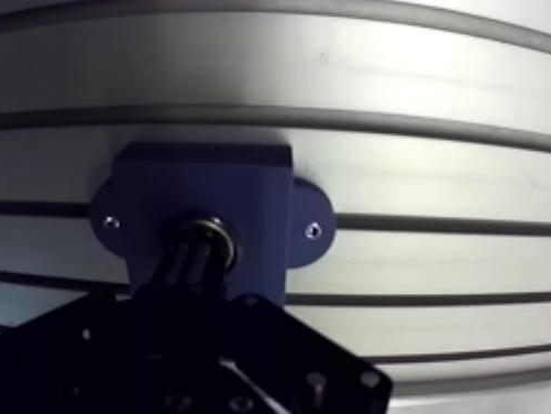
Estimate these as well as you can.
(1) Find the depth of pixel (108, 195). Use a full sentence.
Solution: Pixel (108, 195) appears at a camera distance of 7.4 inches.
(2) What's the depth to pixel (493, 186)? Use a full sentence.
Solution: Relative to the camera, pixel (493, 186) sits at a depth of 7.6 inches.
(3) Pixel (384, 273) farther than pixel (128, 192) by? Use a full sentence.
Solution: Taking pixel (128, 192) as the reference, pixel (384, 273) is farther away by 1.9 inches.
(4) How much more distant from the viewpoint is pixel (426, 262) than pixel (149, 22)? Use a full sentence.
Solution: The front-to-back separation from pixel (149, 22) back to pixel (426, 262) is 2.2 inches.
(5) What's the z-distance of pixel (467, 53) from the camera? Use a full sentence.
Solution: From the lens, pixel (467, 53) is about 6.4 inches away.
